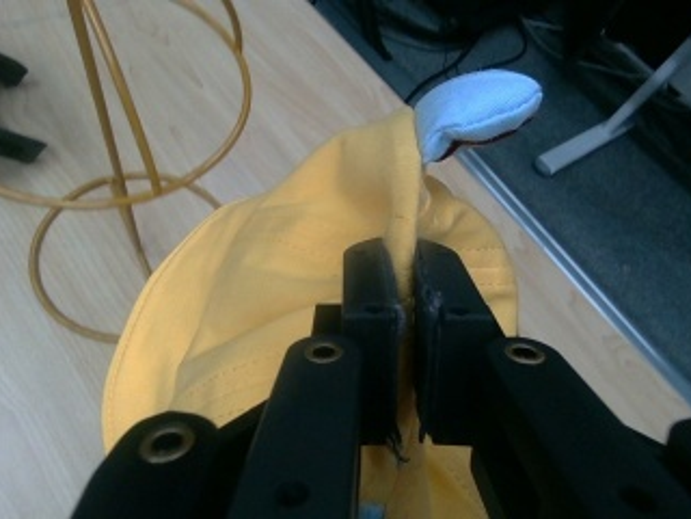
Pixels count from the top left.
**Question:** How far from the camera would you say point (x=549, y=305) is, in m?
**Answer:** Looks like 0.461 meters.

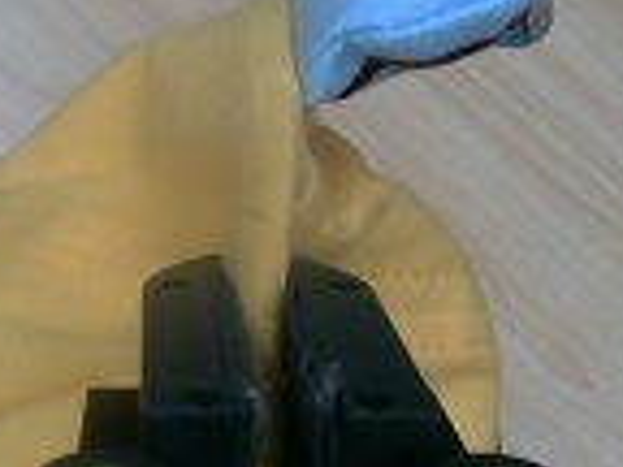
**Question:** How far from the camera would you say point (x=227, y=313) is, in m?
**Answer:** Looks like 0.096 meters.

